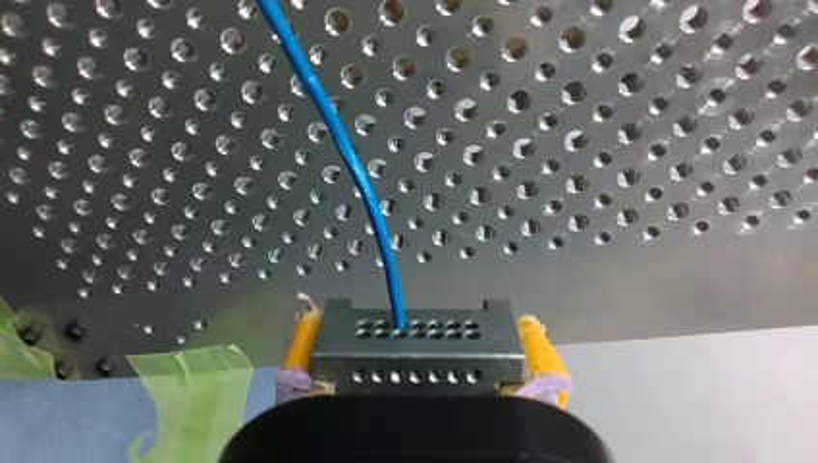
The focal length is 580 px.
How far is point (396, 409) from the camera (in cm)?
9.4
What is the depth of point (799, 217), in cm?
24.4
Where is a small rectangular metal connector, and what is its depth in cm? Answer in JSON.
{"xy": [456, 355], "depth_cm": 12.1}
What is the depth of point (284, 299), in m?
0.296
